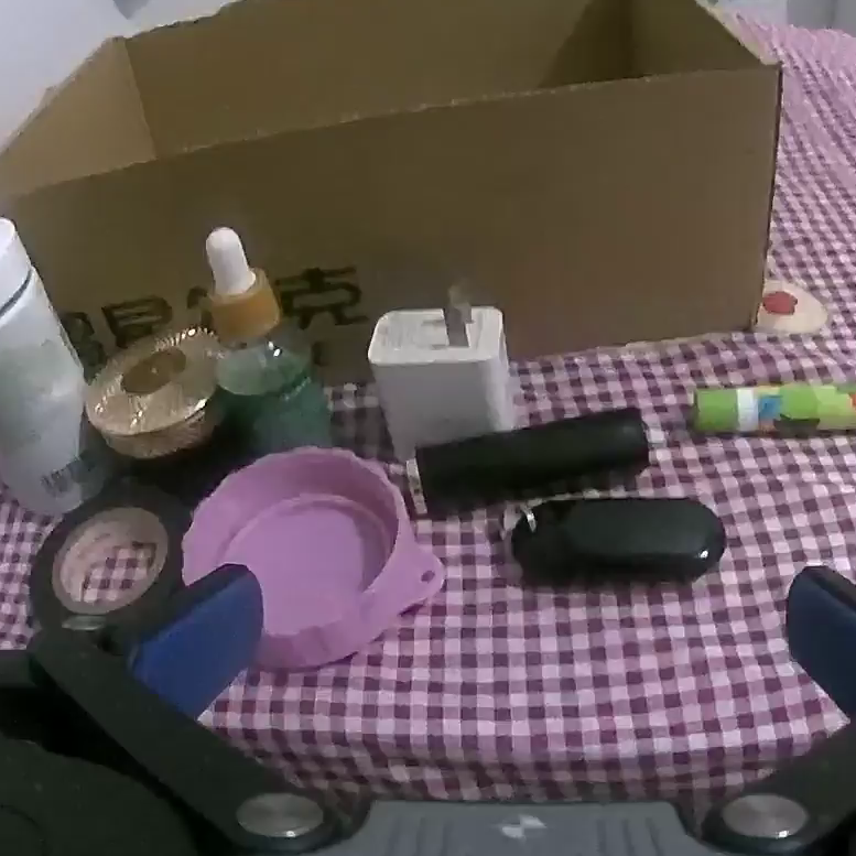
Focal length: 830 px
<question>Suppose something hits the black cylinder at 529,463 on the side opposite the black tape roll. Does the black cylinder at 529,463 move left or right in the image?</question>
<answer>left</answer>
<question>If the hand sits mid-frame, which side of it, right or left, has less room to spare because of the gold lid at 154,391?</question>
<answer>left</answer>
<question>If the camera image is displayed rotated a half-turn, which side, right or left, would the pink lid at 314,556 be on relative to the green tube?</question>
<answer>right</answer>
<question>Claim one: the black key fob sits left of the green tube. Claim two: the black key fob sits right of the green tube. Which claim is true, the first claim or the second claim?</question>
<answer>the first claim</answer>
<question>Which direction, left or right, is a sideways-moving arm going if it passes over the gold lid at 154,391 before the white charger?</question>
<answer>right</answer>
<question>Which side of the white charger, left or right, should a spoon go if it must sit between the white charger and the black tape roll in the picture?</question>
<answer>left</answer>
